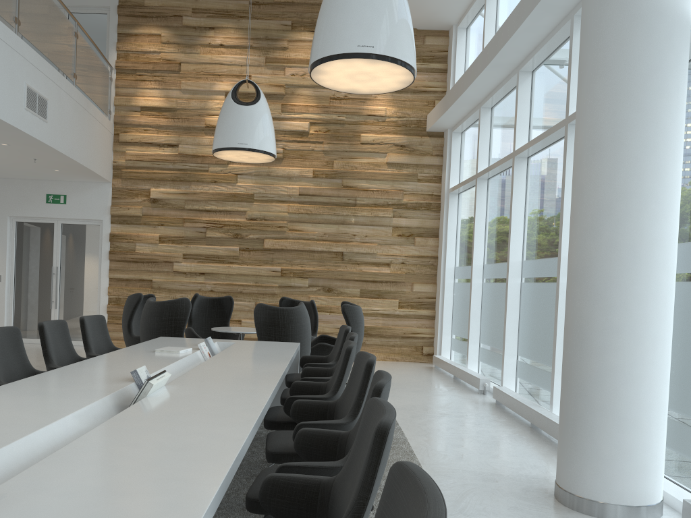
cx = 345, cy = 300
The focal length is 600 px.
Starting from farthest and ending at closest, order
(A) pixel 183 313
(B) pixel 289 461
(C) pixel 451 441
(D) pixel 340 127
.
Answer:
(D) pixel 340 127
(A) pixel 183 313
(C) pixel 451 441
(B) pixel 289 461

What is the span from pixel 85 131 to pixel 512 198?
22.0ft

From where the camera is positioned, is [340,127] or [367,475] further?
[340,127]

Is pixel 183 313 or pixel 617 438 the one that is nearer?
pixel 617 438

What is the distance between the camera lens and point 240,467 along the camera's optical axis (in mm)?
4408

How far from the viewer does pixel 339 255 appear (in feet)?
36.6

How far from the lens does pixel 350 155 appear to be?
1110 cm

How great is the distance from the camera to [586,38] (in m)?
3.91

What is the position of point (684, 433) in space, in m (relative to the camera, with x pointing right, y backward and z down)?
(2.37, -4.18, 0.93)

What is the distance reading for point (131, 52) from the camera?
36.5 ft

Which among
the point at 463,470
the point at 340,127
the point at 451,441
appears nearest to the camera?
the point at 463,470

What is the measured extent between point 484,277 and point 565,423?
5411 mm

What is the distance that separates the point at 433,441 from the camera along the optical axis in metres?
5.45

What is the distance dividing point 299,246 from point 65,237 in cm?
446

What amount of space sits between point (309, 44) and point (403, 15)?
7018 millimetres

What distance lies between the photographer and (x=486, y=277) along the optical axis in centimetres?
909

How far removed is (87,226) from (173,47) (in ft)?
12.2

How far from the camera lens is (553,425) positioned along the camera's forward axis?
5568 mm

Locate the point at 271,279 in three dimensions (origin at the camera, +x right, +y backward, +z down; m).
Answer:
(-1.38, -11.17, -0.39)

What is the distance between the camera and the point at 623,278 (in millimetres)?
3686

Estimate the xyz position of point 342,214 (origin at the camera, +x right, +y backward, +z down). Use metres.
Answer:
(-0.06, -11.09, -1.59)

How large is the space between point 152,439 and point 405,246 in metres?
9.08

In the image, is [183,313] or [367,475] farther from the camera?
[183,313]
